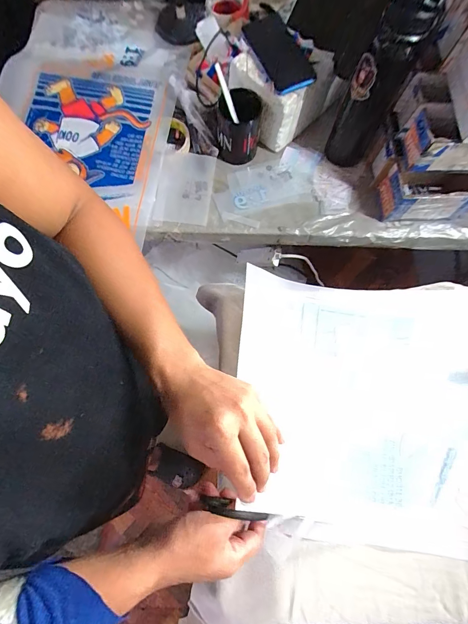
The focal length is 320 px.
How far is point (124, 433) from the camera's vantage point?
325mm

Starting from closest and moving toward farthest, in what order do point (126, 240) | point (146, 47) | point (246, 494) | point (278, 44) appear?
point (246, 494)
point (126, 240)
point (278, 44)
point (146, 47)

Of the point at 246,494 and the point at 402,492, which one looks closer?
the point at 246,494

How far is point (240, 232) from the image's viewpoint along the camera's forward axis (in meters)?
0.645

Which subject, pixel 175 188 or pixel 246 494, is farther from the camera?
pixel 175 188

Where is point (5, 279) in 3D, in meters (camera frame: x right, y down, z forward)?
(-0.131, -0.017, 0.181)

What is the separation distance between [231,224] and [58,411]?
1.654ft

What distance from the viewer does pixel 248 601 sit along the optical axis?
1.104 ft

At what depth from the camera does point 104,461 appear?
29.2 cm

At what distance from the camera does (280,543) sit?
32.7cm

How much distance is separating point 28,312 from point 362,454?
15.60 inches

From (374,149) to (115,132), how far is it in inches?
20.52

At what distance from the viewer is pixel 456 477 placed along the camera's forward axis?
0.389 m

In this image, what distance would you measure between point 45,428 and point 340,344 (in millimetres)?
355

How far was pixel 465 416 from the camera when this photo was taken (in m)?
0.412

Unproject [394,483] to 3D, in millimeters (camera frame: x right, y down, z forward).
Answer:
(196, 212, 383)

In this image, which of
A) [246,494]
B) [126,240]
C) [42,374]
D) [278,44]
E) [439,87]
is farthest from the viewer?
[278,44]

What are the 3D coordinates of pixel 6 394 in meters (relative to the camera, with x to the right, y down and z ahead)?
(-0.132, 0.049, 0.177)

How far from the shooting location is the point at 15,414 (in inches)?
7.24

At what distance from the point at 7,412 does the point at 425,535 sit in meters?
0.452

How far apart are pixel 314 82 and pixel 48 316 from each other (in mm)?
614

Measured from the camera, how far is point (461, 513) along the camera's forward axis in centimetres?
37.4

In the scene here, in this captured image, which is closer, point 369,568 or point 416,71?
point 369,568
